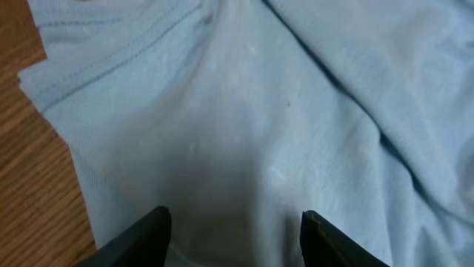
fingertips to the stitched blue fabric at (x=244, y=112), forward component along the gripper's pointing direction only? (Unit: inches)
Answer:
2.3 in
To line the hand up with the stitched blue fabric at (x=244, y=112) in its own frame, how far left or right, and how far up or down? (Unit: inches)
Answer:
0.2 in right, then 0.9 in up
